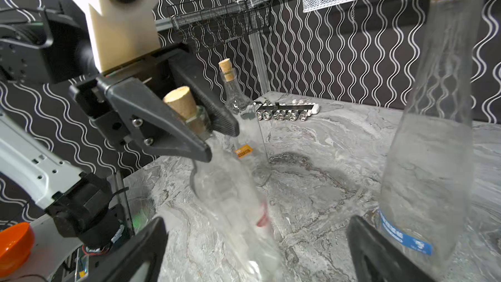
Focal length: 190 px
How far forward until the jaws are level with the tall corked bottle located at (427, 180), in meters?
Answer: The tall corked bottle located at (427, 180) is 0.073 meters ahead.
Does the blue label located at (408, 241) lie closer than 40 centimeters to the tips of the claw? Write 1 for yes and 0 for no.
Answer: 1
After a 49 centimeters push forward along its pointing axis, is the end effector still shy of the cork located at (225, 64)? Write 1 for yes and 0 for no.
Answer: 0
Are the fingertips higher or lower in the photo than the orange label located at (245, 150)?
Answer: In the photo, the fingertips appear lower than the orange label located at (245, 150).
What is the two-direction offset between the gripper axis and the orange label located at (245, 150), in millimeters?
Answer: The sideways and vertical offset from the gripper's axis to the orange label located at (245, 150) is 31 millimeters left and 139 millimeters down.
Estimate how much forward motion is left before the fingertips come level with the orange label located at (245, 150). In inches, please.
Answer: About 10.5 inches along the axis.
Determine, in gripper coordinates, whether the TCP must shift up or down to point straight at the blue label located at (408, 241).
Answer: In the gripper's frame, the vertical direction toward the blue label located at (408, 241) is down.
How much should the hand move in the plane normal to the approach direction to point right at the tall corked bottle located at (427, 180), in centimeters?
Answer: The sideways and vertical offset from the gripper's axis to the tall corked bottle located at (427, 180) is 15.7 centimeters right and 3.6 centimeters down.
